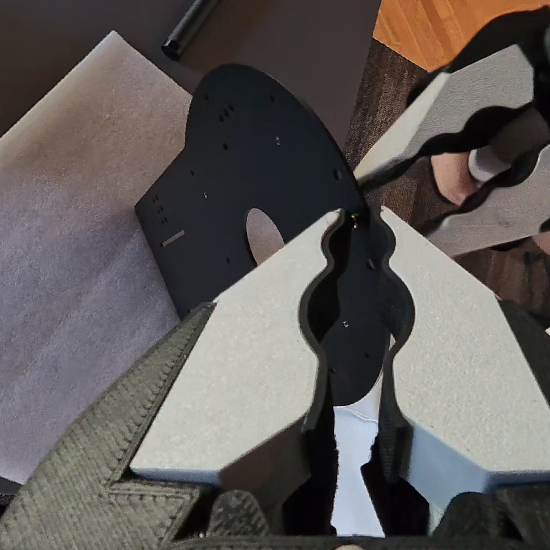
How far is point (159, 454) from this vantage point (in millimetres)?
73

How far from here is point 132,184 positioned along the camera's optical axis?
39.9 centimetres

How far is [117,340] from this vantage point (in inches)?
15.33

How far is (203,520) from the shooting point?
6.5cm

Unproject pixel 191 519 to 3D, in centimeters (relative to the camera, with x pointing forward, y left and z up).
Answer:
(6.5, 1.0, -3.2)

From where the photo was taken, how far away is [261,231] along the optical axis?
0.403m

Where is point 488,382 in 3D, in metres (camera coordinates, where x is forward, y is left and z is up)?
(0.072, -0.037, -0.018)

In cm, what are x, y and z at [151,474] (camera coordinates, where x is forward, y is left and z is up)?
(7.0, 1.6, -2.8)

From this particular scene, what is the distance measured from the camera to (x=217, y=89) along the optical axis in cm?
19.8

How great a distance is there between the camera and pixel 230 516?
0.062 meters

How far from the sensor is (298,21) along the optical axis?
459 millimetres

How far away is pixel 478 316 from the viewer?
85 millimetres
